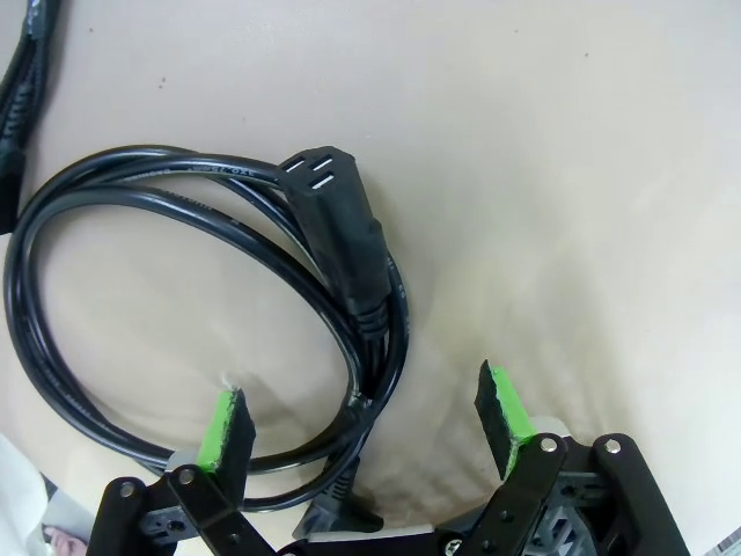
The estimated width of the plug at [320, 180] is 0.019 metres.
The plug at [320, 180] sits 0.095 metres from the camera.
